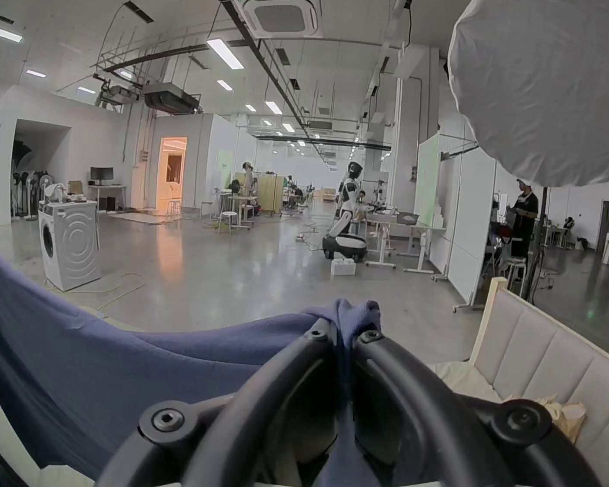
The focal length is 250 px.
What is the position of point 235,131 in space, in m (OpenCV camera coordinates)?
(-2.296, -3.457, 7.140)

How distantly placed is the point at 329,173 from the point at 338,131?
1.228 metres

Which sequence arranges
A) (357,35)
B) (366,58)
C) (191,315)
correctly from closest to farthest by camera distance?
(191,315), (357,35), (366,58)

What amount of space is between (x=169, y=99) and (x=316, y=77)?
13.814ft

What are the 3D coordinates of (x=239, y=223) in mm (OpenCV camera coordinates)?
(-1488, -423, 5517)

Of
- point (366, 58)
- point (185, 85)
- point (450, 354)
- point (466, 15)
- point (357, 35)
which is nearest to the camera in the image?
point (466, 15)

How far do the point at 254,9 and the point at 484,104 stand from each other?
299.8 cm

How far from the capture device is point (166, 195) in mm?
6823

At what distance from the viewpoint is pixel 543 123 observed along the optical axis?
469 millimetres

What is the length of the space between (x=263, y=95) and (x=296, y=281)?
599.2 cm

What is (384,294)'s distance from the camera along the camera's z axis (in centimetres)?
272.4

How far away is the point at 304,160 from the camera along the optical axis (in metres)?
6.738

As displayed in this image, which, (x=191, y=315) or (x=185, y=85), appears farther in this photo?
(x=185, y=85)

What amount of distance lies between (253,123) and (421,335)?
734.1 centimetres

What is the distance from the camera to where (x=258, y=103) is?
674.9 cm

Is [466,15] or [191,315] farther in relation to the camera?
[191,315]

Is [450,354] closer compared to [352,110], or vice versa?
[450,354]

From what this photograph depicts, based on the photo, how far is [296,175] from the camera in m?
6.862

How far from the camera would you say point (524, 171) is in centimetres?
64.1

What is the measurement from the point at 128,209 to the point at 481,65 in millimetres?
7856

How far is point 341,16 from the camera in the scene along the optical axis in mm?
3548

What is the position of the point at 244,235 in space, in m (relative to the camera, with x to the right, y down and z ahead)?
(-1.279, -0.142, 5.156)

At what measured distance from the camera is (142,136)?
593.5 cm
